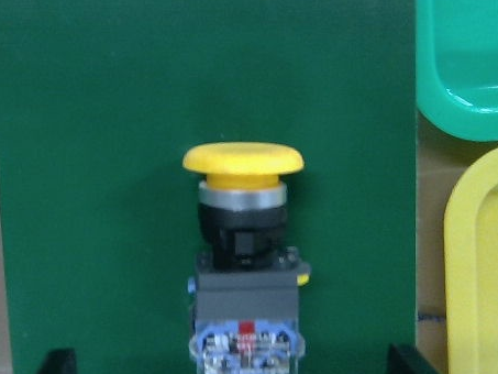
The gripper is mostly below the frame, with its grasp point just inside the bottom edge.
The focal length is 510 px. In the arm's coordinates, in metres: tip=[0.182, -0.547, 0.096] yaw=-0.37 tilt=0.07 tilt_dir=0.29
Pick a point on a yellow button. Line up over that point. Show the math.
Yellow button: pixel (231, 164)
Where the gripper would land: (229, 362)
Offset right in the picture ≈ 0.000 m
Offset up in the picture ≈ 0.062 m
Picture right, in the arm's axes = (cos(yaw), sin(yaw)) = (cos(-0.37), sin(-0.37)) = (0.932, -0.362)
Picture up, in the arm's axes = (-sin(yaw), cos(yaw)) = (0.362, 0.932)
Move = offset right × picture right + offset up × picture up = 0.000 × (0.932, -0.362) + 0.062 × (0.362, 0.932) = (0.022, 0.058) m
Goal = tip + move = (0.182, -0.547) + (0.022, 0.058) = (0.204, -0.489) m
Distance to move = √(0.022² + 0.058²) = 0.062 m
Already lined up (within 0.02 m)? 0.062 ≥ 0.02, so no
